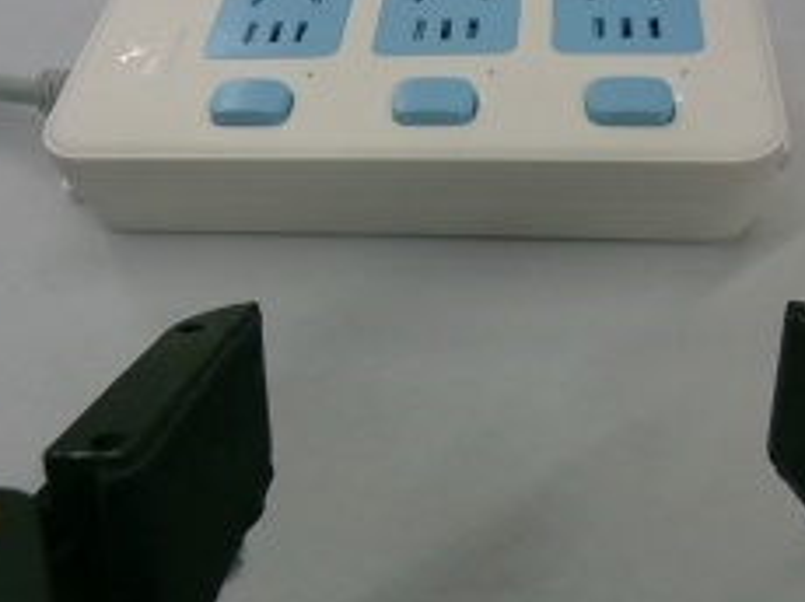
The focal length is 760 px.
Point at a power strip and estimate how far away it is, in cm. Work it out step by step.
Pixel: (519, 96)
Edges: (61, 98), (778, 98)
Size in pixels = 778 - 61 = 717 px
Physical size ≈ 16.5 cm
Depth = focal length * physical size / size in pixels = 760 * 16.5 / 717 = 17.5 cm
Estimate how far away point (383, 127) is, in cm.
16.6
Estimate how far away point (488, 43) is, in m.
0.177
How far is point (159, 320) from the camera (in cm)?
18.0
